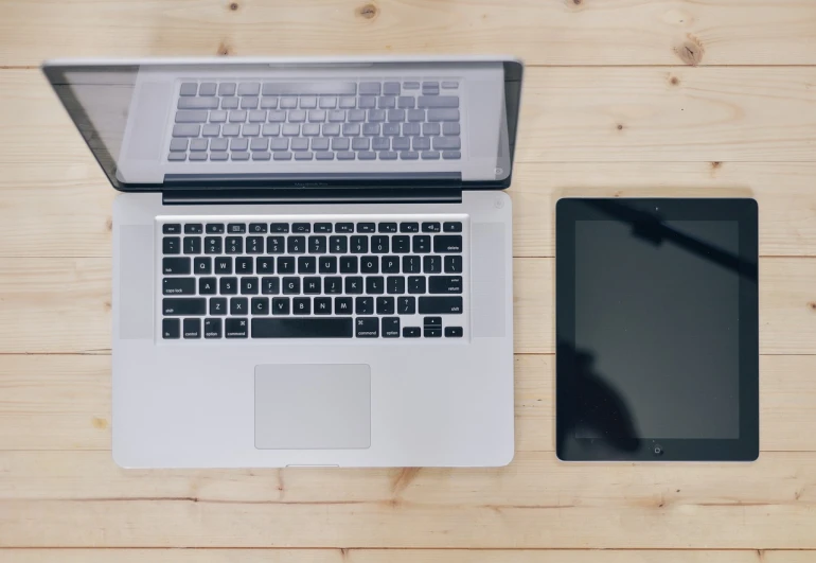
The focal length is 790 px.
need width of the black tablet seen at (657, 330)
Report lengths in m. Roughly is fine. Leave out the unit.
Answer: 0.18
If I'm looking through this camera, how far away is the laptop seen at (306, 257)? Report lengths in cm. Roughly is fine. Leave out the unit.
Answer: 71
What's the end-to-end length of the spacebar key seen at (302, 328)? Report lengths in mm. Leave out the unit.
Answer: 90
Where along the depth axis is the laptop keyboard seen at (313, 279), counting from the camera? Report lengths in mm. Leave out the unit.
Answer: 710
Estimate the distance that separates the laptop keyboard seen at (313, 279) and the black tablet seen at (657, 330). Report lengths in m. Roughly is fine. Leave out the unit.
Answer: 0.32
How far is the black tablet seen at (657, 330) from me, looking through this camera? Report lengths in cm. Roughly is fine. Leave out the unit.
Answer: 72
